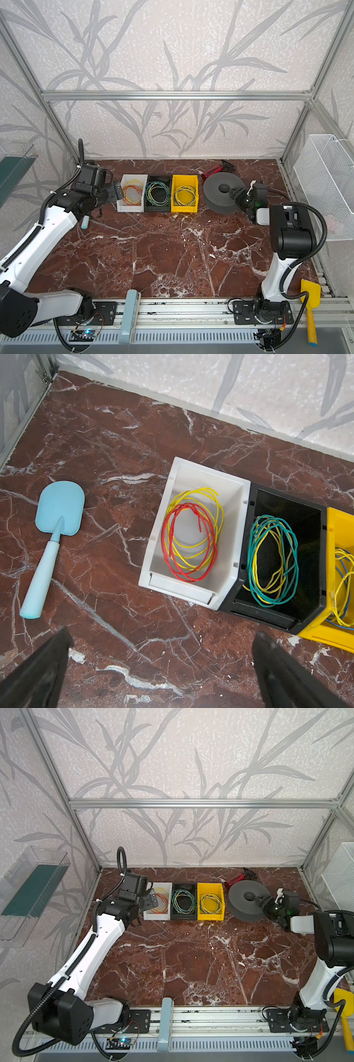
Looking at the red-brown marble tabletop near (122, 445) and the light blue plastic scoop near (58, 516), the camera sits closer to the light blue plastic scoop.
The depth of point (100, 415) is 0.389 m.
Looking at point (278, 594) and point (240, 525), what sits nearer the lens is point (240, 525).
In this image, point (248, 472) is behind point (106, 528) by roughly 0.086 m.
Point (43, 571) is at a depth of 0.270 m.
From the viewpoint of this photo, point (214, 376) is 0.406 m away.
